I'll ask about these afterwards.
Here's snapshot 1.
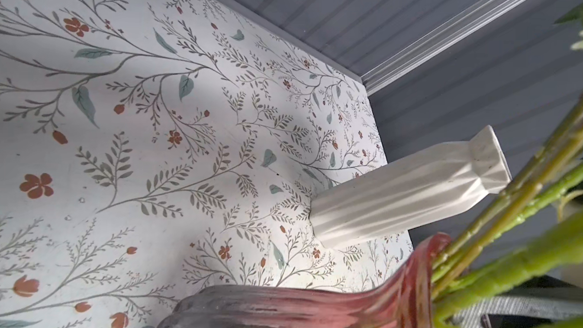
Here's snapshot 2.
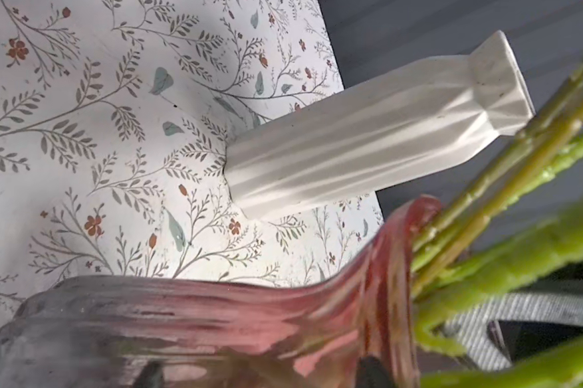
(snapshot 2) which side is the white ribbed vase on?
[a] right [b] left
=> a
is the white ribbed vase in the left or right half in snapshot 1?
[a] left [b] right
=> b
